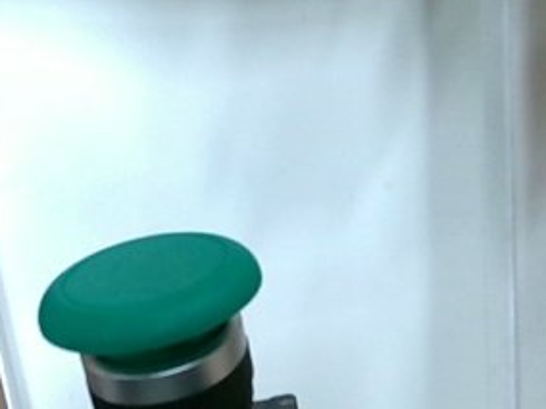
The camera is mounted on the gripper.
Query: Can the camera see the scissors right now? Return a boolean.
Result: False
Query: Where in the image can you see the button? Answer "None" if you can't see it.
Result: (156, 348)
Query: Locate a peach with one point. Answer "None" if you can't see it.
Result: None
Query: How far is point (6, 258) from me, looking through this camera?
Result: The depth is 24.2 cm.
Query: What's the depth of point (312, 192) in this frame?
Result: Looks like 25.7 cm.
